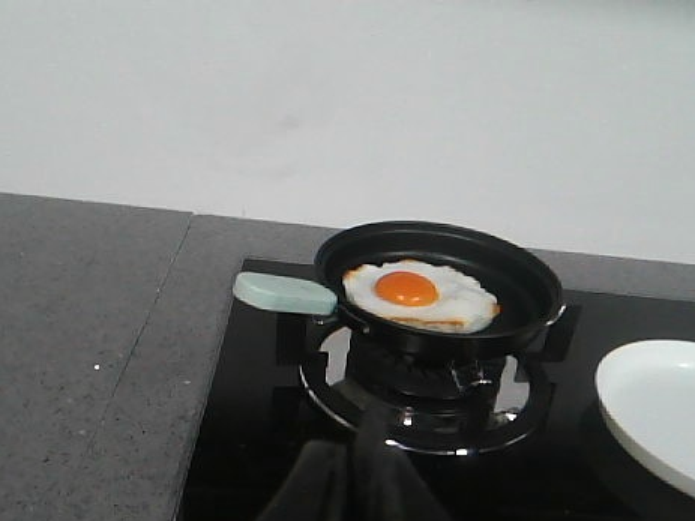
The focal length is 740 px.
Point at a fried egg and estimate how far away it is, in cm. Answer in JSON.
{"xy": [416, 293], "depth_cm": 48.3}
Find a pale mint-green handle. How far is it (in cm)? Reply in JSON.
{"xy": [279, 293], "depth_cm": 38.4}
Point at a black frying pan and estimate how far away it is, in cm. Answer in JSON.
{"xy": [527, 289], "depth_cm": 51.2}
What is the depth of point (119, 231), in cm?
68.5
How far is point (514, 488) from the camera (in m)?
0.44
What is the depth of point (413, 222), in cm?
55.8
